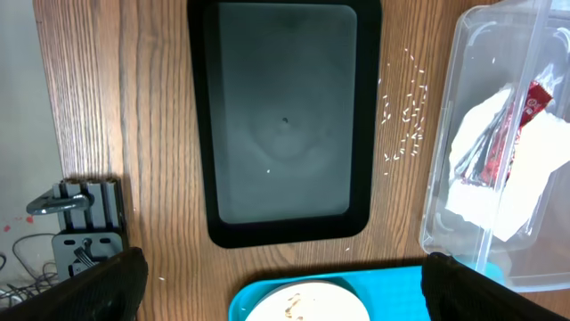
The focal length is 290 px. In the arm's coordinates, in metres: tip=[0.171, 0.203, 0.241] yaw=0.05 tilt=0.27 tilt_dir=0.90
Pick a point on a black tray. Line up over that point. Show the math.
Black tray: at (286, 53)
Where the gripper would land: (246, 137)
Gap right in the picture ≈ 0.046 m
Gap up in the picture ≈ 0.091 m
Picture right, in the arm's axes = (cos(yaw), sin(yaw)) = (cos(0.05), sin(0.05)) = (0.999, 0.050)
Picture up, in the arm's axes = (-sin(yaw), cos(yaw)) = (-0.050, 0.999)
Move = gap right × picture right + gap up × picture up = 0.046 × (0.999, 0.050) + 0.091 × (-0.050, 0.999) = (0.041, 0.093) m
Target = tip + move = (0.171, 0.203) + (0.041, 0.093) = (0.212, 0.296) m
Length of the move = √(0.041² + 0.093²) = 0.102 m
Lined up to begin with (within 0.02 m)? 0.102 ≥ 0.02, so no
